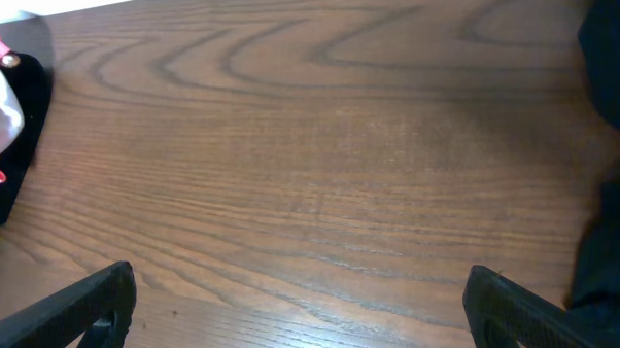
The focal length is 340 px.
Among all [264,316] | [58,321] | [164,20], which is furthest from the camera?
[164,20]

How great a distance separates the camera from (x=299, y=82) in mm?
328

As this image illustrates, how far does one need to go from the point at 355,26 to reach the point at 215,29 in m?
0.16

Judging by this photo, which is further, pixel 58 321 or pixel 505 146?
pixel 505 146

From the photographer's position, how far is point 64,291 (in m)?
0.07

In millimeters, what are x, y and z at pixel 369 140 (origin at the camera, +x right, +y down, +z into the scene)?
(51, -29, 294)

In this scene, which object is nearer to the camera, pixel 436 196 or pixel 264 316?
pixel 436 196

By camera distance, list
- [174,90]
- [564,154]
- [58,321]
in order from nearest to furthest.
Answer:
[58,321], [564,154], [174,90]

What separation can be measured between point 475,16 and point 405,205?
0.568ft

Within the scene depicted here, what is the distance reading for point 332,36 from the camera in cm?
32.7

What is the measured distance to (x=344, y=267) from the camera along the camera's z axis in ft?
0.91

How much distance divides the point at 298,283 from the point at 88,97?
1.200 feet

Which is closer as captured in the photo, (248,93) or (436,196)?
(436,196)

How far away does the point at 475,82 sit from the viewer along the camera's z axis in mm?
276

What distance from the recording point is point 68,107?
430mm

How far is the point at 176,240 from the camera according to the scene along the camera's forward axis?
0.33 metres

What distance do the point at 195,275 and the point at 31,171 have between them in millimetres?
297

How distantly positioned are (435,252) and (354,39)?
205 mm

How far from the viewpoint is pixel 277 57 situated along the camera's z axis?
1.121 ft

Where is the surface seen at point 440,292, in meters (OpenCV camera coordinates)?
(0.097, 0.088, 0.252)

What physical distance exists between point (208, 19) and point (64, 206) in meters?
0.28

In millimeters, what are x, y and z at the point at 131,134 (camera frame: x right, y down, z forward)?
(-210, -47, 384)

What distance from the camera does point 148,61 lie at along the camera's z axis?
0.40 m
